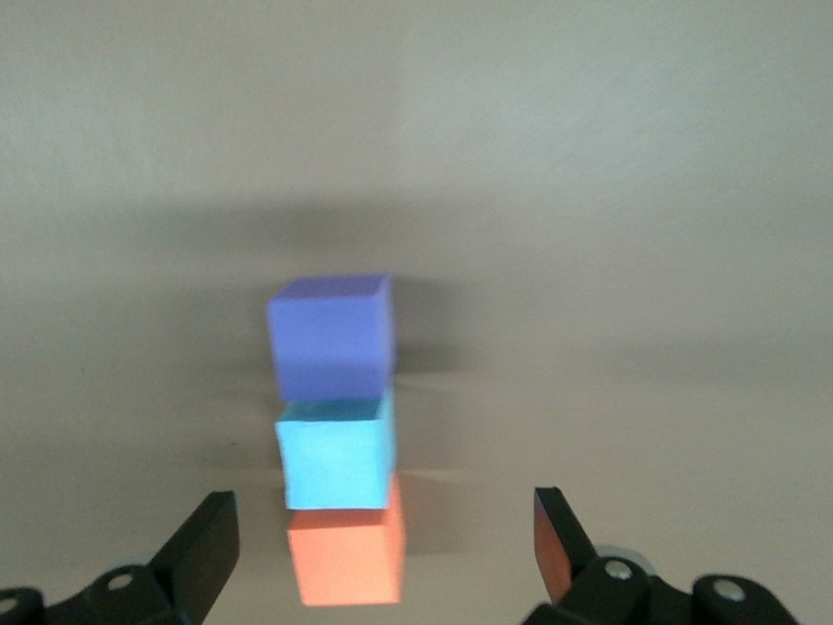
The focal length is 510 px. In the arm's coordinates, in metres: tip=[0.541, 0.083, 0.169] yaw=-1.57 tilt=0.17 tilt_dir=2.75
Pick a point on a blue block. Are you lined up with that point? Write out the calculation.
Blue block: pixel (331, 324)
Where the gripper would land: (417, 336)
Offset right in the picture ≈ -0.041 m
Offset up in the picture ≈ 0.027 m
Picture right, in the arm's axes = (cos(yaw), sin(yaw)) = (cos(-1.57), sin(-1.57)) = (0.001, -1.000)
Picture up, in the arm's axes = (-sin(yaw), cos(yaw)) = (1.000, 0.001)
Move = offset right · picture right + offset up · picture up = -0.041 · (0.001, -1.000) + 0.027 · (1.000, 0.001) = (0.027, 0.041) m
Target = tip + move = (0.541, 0.083) + (0.027, 0.041) = (0.568, 0.124) m
Distance to move = √(0.027² + 0.041²) = 0.049 m
Lined up (within 0.02 m)? 0.049 ≥ 0.02, so no
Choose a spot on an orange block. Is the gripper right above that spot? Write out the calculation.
Orange block: pixel (348, 552)
Where the gripper would land: (417, 336)
Offset right in the picture ≈ -0.041 m
Offset up in the picture ≈ -0.122 m
Picture right, in the arm's axes = (cos(yaw), sin(yaw)) = (cos(-1.57), sin(-1.57)) = (0.001, -1.000)
Picture up, in the arm's axes = (-sin(yaw), cos(yaw)) = (1.000, 0.001)
Move = offset right · picture right + offset up · picture up = -0.041 · (0.001, -1.000) + (-0.122) · (1.000, 0.001) = (-0.122, 0.041) m
Target = tip + move = (0.541, 0.083) + (-0.122, 0.041) = (0.419, 0.124) m
Distance to move = √((-0.122)² + 0.041²) = 0.129 m
Lined up (within 0.02 m)? 0.129 ≥ 0.02, so no
